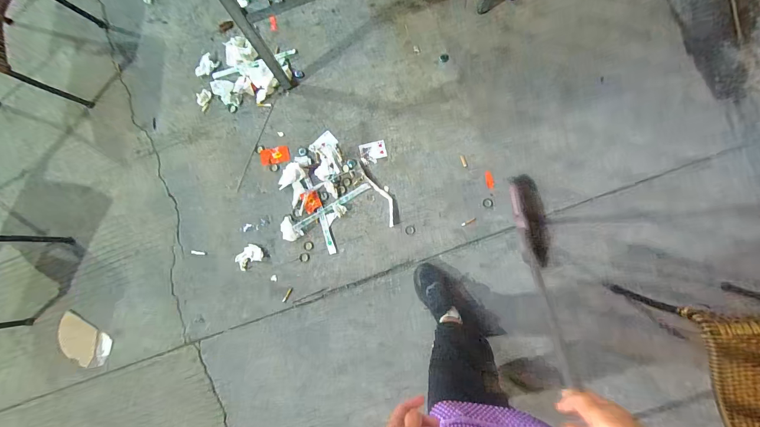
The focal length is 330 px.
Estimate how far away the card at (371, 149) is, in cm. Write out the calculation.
Edges: (360, 154), (386, 147)
Actual span ≈ 9.2 cm
Span in pixels = sqrt((386 - 360)^2 + (154 - 147)^2) = 27 px
Distance = focal length * actual span / span in pixels = 330 * 9.2 / 27 = 112.4 cm
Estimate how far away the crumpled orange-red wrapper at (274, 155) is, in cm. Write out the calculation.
Edges: (259, 158), (290, 153)
Actual span ≈ 10.5 cm
Span in pixels = sqrt((290 - 259)^2 + (158 - 153)^2) = 31 px
Distance = focal length * actual span / span in pixels = 330 * 10.5 / 31 = 111.8 cm
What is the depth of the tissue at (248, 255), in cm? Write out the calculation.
Edges: (237, 263), (262, 248)
Actual span ≈ 9.7 cm
Span in pixels = sqrt((262 - 237)^2 + (263 - 248)^2) = 29 px
Distance = focal length * actual span / span in pixels = 330 * 9.7 / 29 = 110.4 cm
